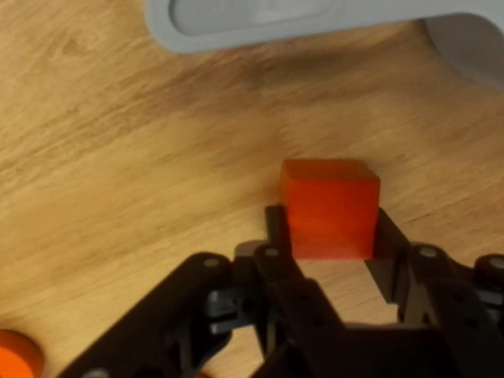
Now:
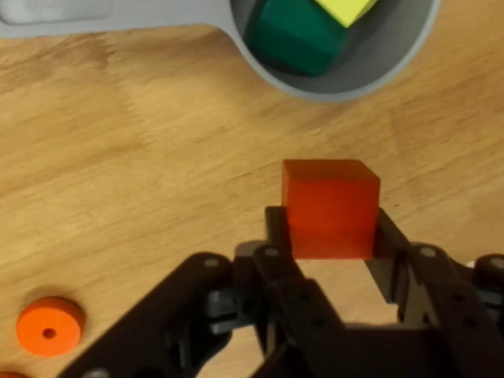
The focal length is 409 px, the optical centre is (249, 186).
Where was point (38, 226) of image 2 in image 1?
hidden
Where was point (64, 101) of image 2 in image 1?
[208, 133]
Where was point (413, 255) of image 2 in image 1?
on the gripper
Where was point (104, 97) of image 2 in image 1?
[256, 125]
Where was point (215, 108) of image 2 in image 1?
[393, 132]
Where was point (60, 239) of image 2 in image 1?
hidden
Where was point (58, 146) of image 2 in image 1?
[198, 189]
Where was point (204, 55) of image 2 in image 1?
[383, 65]
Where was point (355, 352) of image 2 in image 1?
on the gripper
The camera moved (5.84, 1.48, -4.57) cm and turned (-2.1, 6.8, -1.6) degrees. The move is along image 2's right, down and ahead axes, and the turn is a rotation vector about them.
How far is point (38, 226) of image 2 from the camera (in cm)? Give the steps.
Same point in image 1: hidden, so can't triangulate
Depth by eye ≈ 22.7 cm
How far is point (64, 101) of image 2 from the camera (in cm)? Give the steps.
Same point in image 1: (208, 133)
Lens distortion: small
Corrected for the turn = (208, 133) rotated by (2.1, -6.8, 1.6) degrees = (160, 115)
Parallax in x = 160 - 64 = 96 px
Pixels from centre = 160 - 249 = -89 px
Depth = (focal length * move right - pixels from centre * move ahead) / parallax = (409 * 5.84 - (-89) * (-4.57)) / 96 = (2388.56 - 406.73) / 96 = 1981.83 / 96 = 20.6 cm
